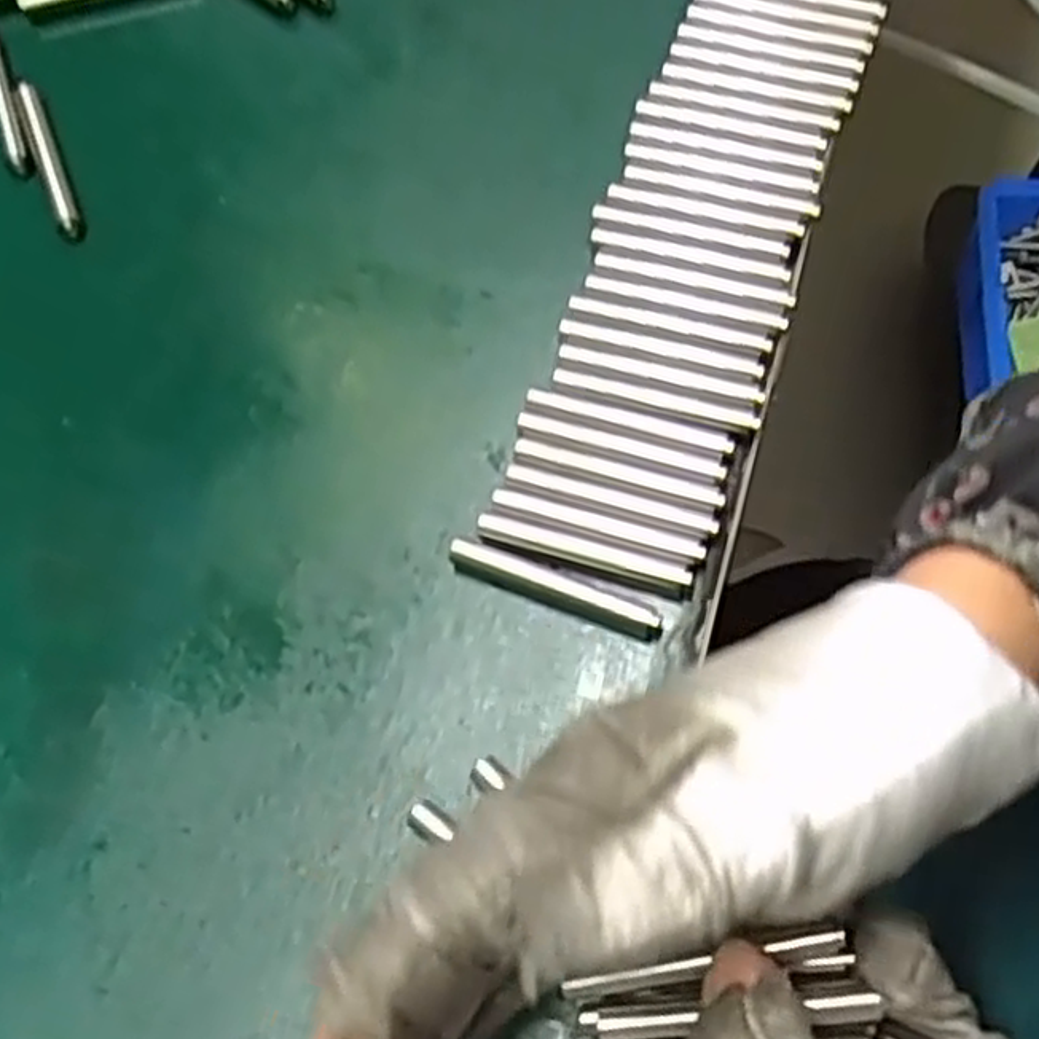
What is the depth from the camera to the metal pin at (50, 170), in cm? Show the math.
Opposite edges: (21, 81), (77, 241)
Physical size across the line of sight ≈ 5.2 cm
Size in the image = √((77 - 21)² + (241 - 81)²) = 170 px
Focal length ≈ 1160 px
Distance = focal length × physical size / size in the image = 1160 × 5.2 / 170 = 35.5 cm
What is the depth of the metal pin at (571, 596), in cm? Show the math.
Opposite edges: (450, 545), (665, 628)
Physical size across the line of sight ≈ 6.0 cm
Size in the image = √((665 - 450)² + (628 - 545)²) = 230 px
Distance = focal length × physical size / size in the image = 1160 × 6.0 / 230 = 30.3 cm
